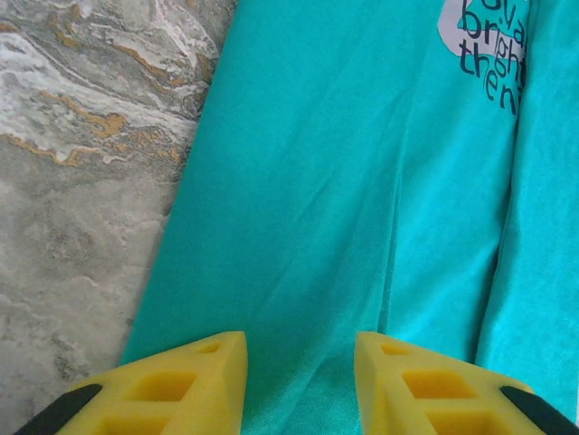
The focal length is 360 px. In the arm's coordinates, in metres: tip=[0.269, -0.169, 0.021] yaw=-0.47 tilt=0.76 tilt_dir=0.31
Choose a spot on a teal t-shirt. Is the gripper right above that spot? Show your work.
Teal t-shirt: pixel (344, 181)
Going straight down, the gripper lands at: (280, 343)
Offset right in the picture ≈ 0.025 m
Offset up in the picture ≈ 0.048 m
Picture right, in the arm's axes = (cos(yaw), sin(yaw)) = (cos(-0.47), sin(-0.47)) = (0.892, -0.453)
Picture up, in the arm's axes = (-sin(yaw), cos(yaw)) = (0.453, 0.892)
Move = offset right × picture right + offset up × picture up = 0.025 × (0.892, -0.453) + 0.048 × (0.453, 0.892) = (0.044, 0.031) m
New position = tip + move = (0.269, -0.169) + (0.044, 0.031) = (0.313, -0.138) m
Distance to move = √(0.044² + 0.031²) = 0.054 m
Lined up (within 0.02 m)? 0.054 ≥ 0.02, so no
